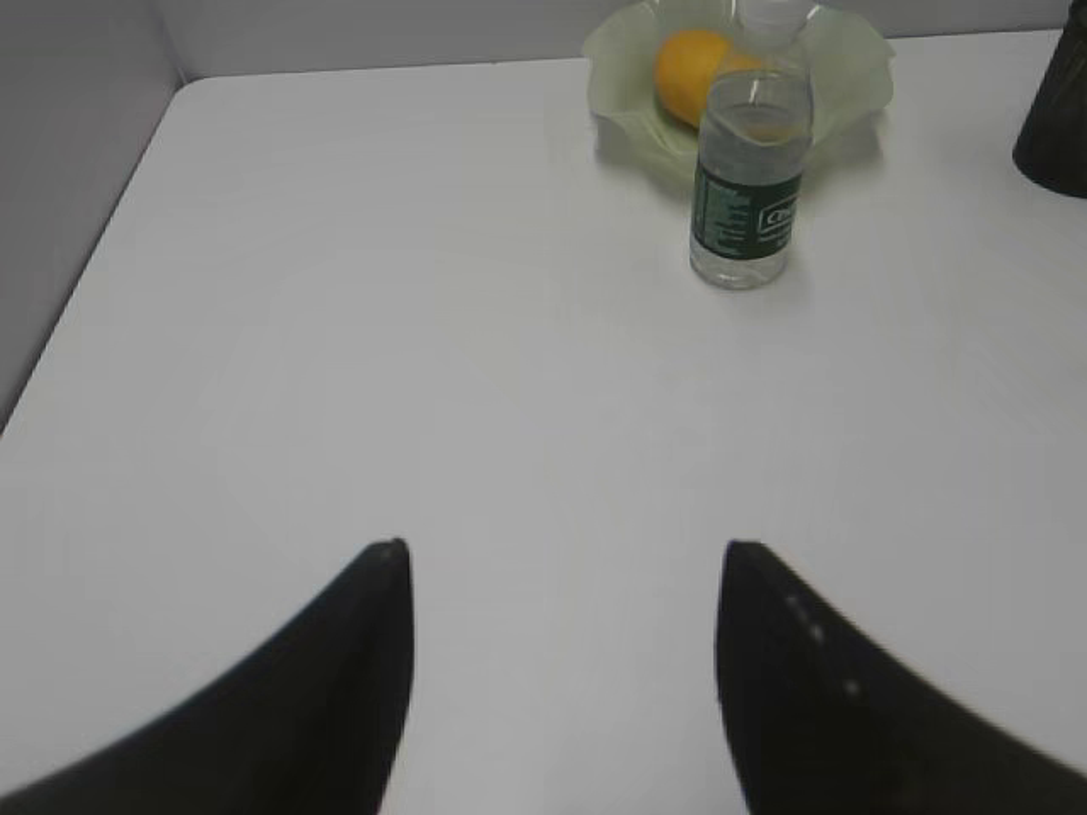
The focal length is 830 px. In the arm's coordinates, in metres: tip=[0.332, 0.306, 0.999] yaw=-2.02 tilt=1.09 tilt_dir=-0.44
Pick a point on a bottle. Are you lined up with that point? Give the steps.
Bottle: pixel (756, 119)
Where the gripper would land if it went straight down: below the picture
Offset right in the picture ≈ 0.101 m
Offset up in the picture ≈ 0.325 m
Picture right, in the arm's axes = (cos(yaw), sin(yaw)) = (cos(-2.02), sin(-2.02)) = (-0.434, -0.901)
Picture up, in the arm's axes = (-sin(yaw), cos(yaw)) = (0.901, -0.434)
Move = offset right · picture right + offset up · picture up = 0.101 · (-0.434, -0.901) + 0.325 · (0.901, -0.434) = (0.249, -0.232) m
Goal = tip + move = (0.332, 0.306) + (0.249, -0.232) = (0.581, 0.074) m
Distance to move = √(0.249² + (-0.232)²) = 0.340 m
Lined up (within 0.02 m)? 0.340 ≥ 0.02, so no
